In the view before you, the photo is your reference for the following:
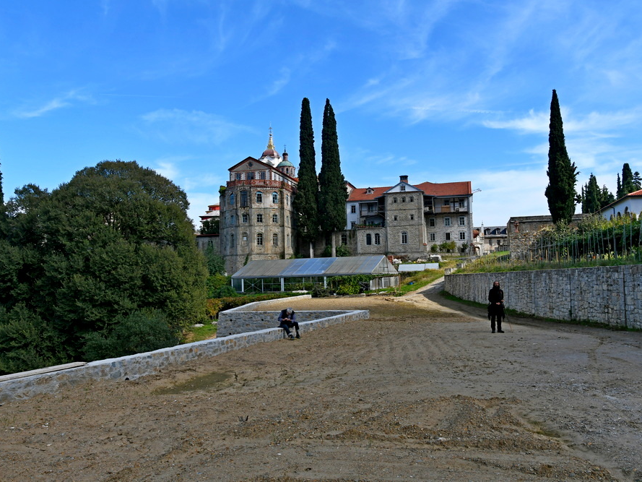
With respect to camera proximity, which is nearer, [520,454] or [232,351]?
[520,454]

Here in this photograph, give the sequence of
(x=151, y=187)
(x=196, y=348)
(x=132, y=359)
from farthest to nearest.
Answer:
(x=151, y=187) → (x=196, y=348) → (x=132, y=359)

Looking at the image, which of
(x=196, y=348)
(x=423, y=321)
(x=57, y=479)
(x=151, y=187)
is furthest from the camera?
(x=151, y=187)

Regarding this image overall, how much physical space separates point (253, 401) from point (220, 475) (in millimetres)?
2963

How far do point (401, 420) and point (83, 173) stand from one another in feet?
77.7

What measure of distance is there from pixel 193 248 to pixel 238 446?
65.2 ft

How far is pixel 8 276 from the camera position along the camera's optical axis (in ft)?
69.0

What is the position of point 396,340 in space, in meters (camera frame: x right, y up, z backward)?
(2.10, -2.77, -13.96)

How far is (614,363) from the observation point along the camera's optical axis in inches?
348

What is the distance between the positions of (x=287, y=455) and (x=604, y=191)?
80.3 meters

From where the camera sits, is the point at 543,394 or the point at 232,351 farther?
the point at 232,351

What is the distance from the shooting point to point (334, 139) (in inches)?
2437

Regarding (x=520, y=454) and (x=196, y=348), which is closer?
(x=520, y=454)

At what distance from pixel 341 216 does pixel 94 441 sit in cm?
5811

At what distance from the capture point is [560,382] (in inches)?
299

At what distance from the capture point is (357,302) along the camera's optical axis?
1289 inches

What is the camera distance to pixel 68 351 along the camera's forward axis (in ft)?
66.8

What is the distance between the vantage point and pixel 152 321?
19242mm

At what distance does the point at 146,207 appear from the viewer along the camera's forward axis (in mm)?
22698

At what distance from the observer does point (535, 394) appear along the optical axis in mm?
6982

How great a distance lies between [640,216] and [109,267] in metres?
19.4

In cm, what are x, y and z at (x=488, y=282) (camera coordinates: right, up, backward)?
(907, -223, -2742)

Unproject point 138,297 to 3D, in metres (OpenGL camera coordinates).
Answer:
(-7.72, -2.38, -20.89)
